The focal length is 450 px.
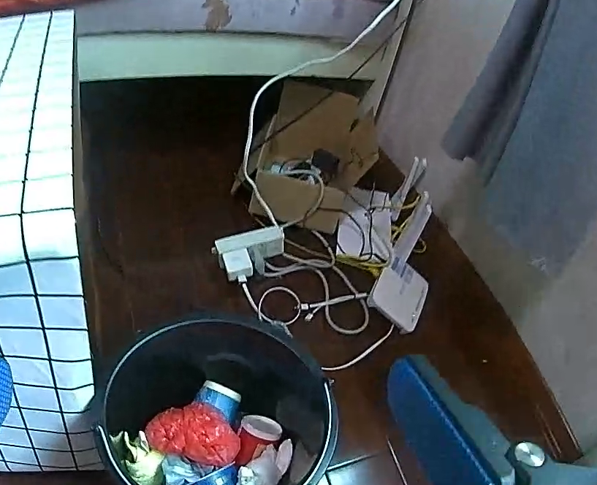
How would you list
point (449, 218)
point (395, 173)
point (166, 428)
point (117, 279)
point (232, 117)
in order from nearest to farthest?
1. point (166, 428)
2. point (117, 279)
3. point (449, 218)
4. point (395, 173)
5. point (232, 117)

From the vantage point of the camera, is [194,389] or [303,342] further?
[303,342]

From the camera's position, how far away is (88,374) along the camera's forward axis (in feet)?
1.19

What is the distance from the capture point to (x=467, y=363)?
0.83m

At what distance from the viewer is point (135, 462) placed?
457 millimetres

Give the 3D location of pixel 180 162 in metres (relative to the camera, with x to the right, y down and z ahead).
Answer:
(-0.281, -0.194, 1.046)

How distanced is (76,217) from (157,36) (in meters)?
0.61

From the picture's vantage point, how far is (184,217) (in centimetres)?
92.3

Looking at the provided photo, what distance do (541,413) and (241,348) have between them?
633 mm

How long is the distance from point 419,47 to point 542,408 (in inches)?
31.83

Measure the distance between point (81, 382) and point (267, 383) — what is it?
24.1 centimetres

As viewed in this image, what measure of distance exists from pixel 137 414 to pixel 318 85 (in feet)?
2.81

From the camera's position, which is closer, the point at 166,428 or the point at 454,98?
the point at 166,428

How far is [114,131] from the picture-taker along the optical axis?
1071 mm

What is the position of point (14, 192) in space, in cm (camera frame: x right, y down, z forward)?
(-20.4, -3.6, 27.7)

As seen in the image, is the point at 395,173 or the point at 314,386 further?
the point at 395,173

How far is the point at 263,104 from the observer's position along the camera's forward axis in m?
1.16

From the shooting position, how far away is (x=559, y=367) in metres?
0.73

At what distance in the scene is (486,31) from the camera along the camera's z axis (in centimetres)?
77.6

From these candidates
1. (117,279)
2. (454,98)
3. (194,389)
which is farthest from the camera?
(454,98)

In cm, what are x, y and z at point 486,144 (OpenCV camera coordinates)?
(31.3, -15.2, 67.8)

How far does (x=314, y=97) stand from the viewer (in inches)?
41.41

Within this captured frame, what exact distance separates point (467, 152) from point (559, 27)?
0.27m
